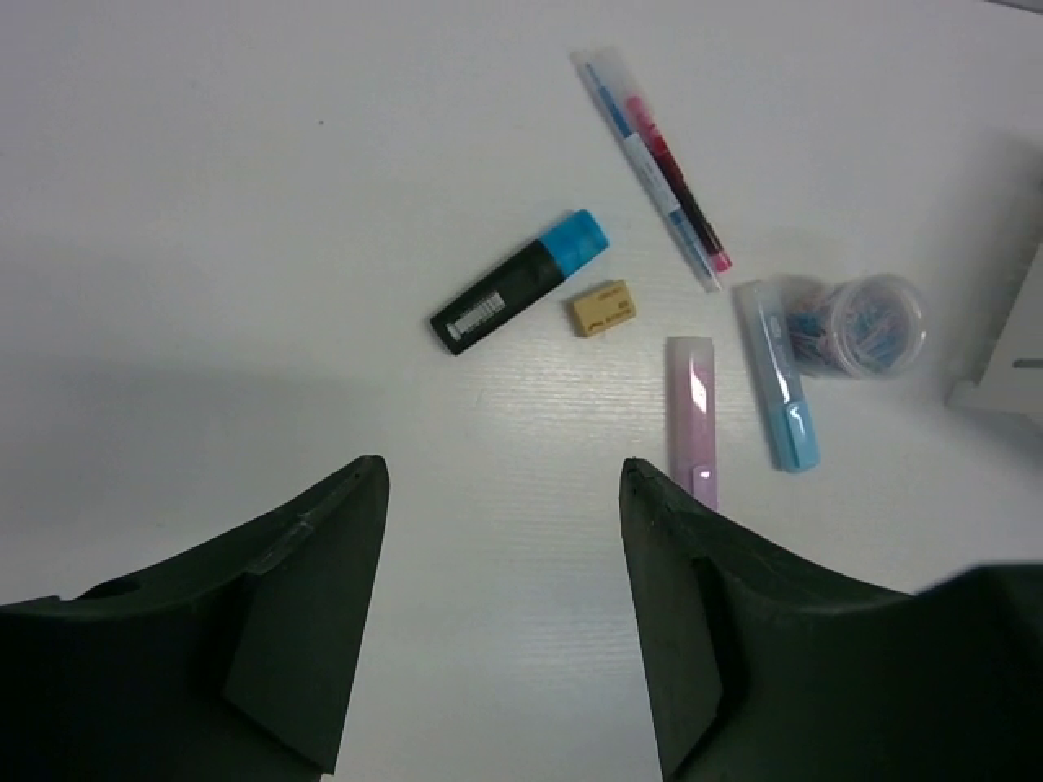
the depth at the highlighter at (519, 282)?
A. 67 centimeters
B. 132 centimeters
C. 34 centimeters
C
Tell me if the highlighter at (519, 282) is wider than 6 centimeters.
A. No
B. Yes
A
Measure longest side of the highlighter at (519, 282).
A. 11 centimeters
B. 17 centimeters
A
